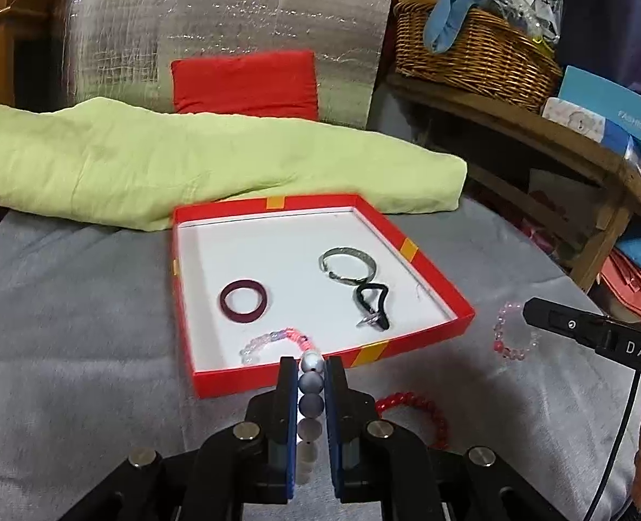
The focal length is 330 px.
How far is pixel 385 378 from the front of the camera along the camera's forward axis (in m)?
0.258

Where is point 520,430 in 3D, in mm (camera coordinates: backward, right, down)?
(-222, 176, 144)

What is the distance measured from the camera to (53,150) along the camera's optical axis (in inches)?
11.81

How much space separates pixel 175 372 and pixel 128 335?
63 millimetres

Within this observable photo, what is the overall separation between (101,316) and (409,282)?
0.329 m

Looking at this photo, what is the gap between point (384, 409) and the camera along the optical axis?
0.229m

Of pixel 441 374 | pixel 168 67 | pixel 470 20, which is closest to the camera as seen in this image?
pixel 441 374

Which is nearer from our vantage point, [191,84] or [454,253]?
[454,253]

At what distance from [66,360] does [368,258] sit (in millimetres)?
333

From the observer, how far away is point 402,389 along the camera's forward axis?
0.251 m

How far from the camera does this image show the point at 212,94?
2.612ft

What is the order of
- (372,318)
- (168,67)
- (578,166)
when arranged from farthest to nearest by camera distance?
(168,67)
(578,166)
(372,318)

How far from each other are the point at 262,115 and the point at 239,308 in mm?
698

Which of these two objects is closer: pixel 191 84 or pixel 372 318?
pixel 372 318

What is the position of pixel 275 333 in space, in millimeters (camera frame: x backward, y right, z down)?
(-270, -37, 60)

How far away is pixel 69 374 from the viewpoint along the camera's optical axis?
0.660 feet

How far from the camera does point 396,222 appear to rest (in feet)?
1.700

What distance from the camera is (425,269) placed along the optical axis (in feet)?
1.218

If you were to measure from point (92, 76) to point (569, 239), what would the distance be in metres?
1.379

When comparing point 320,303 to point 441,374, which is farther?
point 320,303

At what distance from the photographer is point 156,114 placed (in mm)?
599

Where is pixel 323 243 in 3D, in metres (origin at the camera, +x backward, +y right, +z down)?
(-0.412, 0.004, -0.021)

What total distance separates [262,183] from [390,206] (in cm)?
20.7
